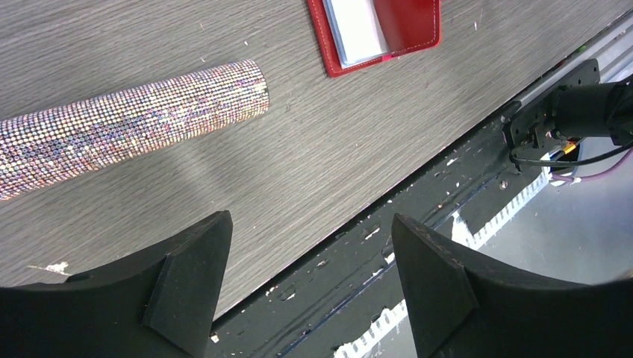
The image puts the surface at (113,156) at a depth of 18.1 cm.
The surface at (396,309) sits 33.6 cm from the camera.
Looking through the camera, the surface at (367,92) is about 29.0 cm away.
